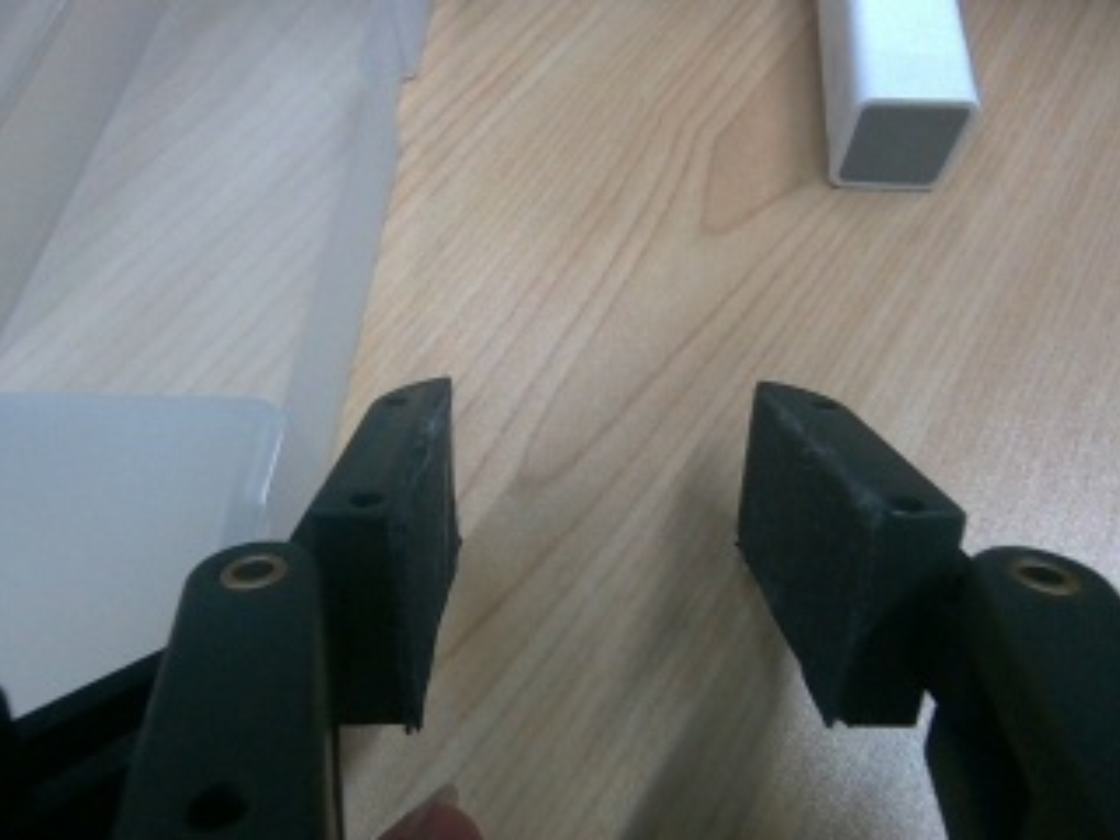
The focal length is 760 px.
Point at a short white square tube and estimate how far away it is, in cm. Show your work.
Pixel: (897, 89)
Edge pixels: (825, 98), (976, 89)
Size in pixels = √((976 − 825)² + (98 − 89)²) = 151 px
Actual size ≈ 2.5 cm
Depth = focal length × actual size / size in pixels = 760 × 2.5 / 151 = 12.6 cm
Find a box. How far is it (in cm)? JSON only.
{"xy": [54, 264], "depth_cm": 15.1}
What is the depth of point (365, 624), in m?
0.07
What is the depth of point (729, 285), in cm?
13.3
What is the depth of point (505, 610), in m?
0.11
